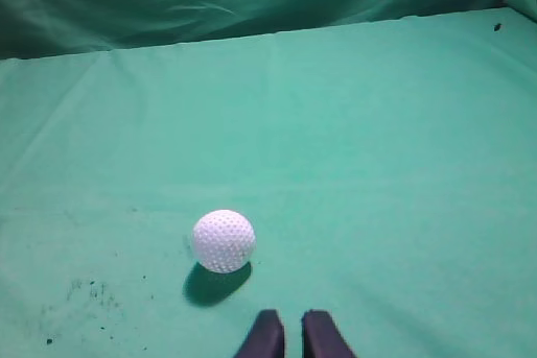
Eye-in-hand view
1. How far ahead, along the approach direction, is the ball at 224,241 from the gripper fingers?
Roughly 17.0 cm.
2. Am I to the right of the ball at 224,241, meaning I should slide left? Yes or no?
yes
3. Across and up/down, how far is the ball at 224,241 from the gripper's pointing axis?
3.5 cm left / 7.7 cm down.
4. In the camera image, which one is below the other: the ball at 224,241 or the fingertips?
The fingertips.
